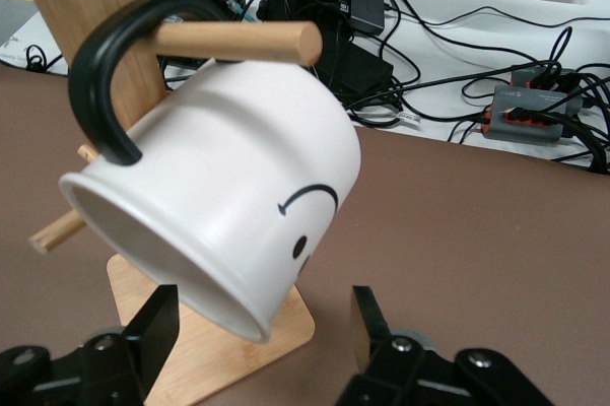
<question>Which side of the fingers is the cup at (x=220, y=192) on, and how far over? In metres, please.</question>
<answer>left: 0.010</answer>
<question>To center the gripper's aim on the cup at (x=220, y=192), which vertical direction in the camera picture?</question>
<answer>up</answer>
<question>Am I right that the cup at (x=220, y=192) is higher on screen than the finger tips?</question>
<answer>yes</answer>
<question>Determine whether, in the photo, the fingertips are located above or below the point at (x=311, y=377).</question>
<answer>above</answer>
